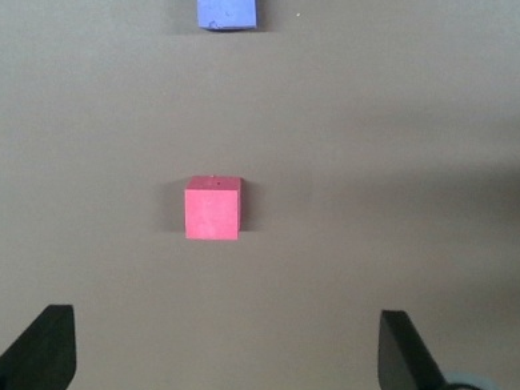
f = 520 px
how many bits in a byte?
8 bits
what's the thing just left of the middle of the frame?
a pinkish-red cube
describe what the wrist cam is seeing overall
Two small colored blocks, one pink-red and one blue, sit on a plain grayish-beige surface. The blue one is cut off by the top edge of the frame. Dark gripper fingers poke in at the bottom left and bottom right.
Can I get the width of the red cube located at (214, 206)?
6.5 cm.
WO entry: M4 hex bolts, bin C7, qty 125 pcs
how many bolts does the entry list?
125 pcs
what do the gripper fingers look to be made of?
black plastic, by the look of it
